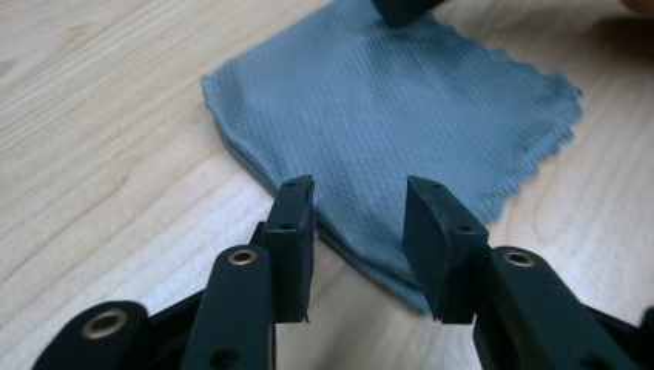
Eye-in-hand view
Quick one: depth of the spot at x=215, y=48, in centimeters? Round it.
approx. 16 cm
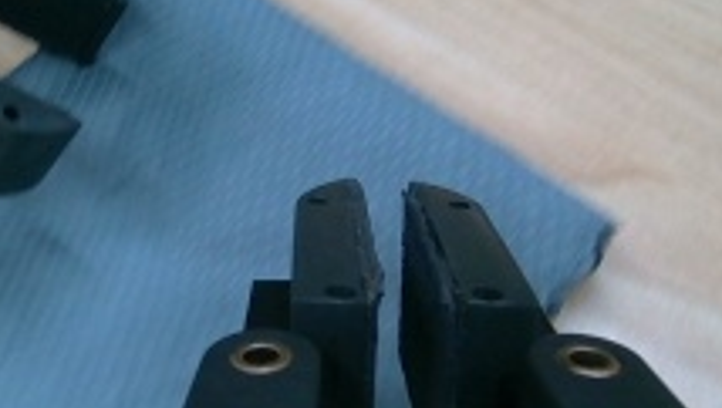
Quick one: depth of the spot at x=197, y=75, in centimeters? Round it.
approx. 16 cm
